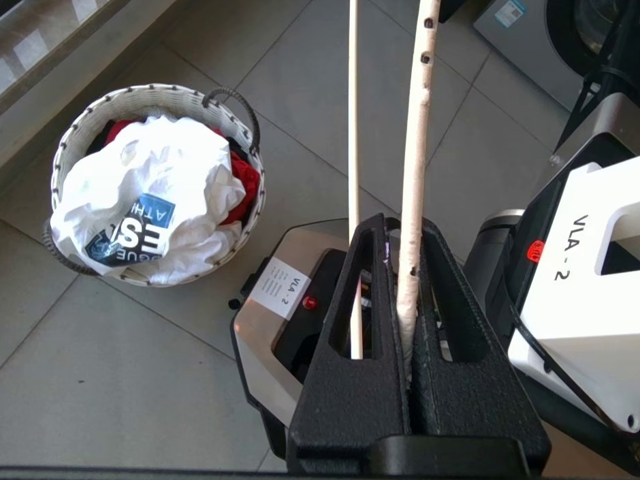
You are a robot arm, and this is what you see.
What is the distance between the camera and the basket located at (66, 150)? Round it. 31 inches.
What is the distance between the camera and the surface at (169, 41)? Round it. 49 inches.
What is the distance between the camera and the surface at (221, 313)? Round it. 45 inches.
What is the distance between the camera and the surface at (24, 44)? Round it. 34 inches.
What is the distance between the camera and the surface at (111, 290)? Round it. 42 inches.
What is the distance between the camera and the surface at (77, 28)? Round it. 35 inches.
